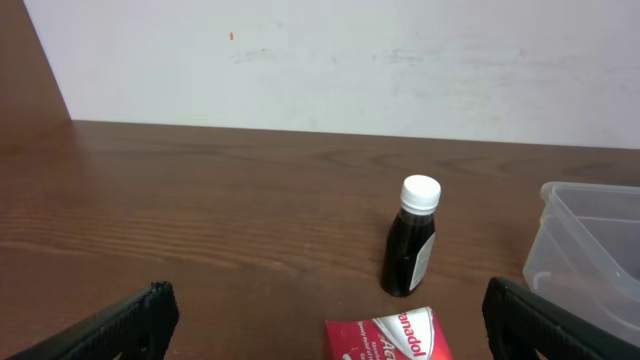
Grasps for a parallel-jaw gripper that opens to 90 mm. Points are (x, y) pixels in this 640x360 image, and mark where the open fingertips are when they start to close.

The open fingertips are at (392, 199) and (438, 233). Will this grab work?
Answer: Yes

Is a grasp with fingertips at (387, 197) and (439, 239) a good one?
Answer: Yes

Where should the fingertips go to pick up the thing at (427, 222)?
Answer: [[385, 210], [448, 224]]

